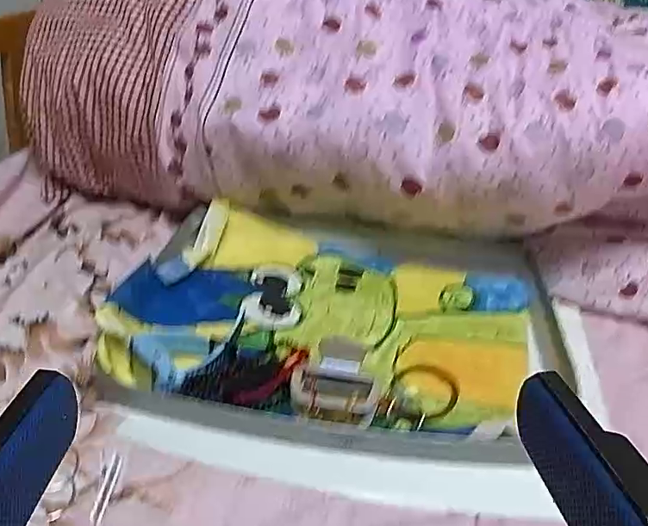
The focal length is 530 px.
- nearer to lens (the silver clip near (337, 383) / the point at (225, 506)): the point at (225, 506)
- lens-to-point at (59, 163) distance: 545 mm
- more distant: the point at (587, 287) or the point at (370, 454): the point at (587, 287)
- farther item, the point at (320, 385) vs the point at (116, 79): the point at (116, 79)
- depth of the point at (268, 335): 438 mm
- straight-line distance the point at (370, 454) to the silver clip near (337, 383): 55 mm
